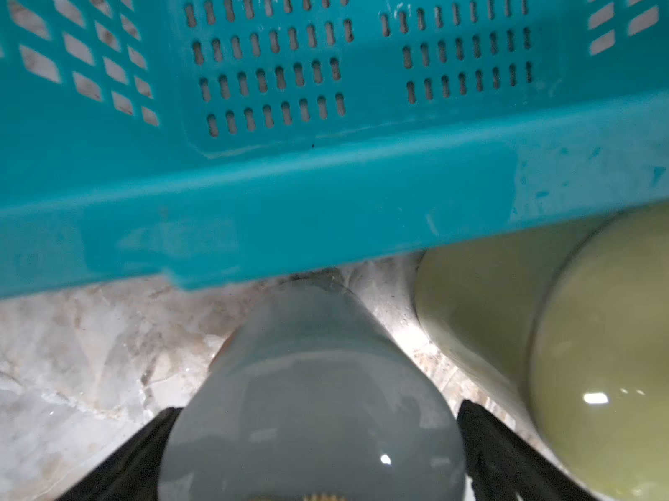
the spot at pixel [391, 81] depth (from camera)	5.5 inches.
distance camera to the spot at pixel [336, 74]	5.5 inches.
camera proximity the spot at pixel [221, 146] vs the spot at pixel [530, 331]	The spot at pixel [530, 331].
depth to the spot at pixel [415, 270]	6.1 inches.
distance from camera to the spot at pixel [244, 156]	5.3 inches.
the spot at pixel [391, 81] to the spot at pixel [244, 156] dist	3.1 inches.
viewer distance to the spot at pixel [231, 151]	5.3 inches.
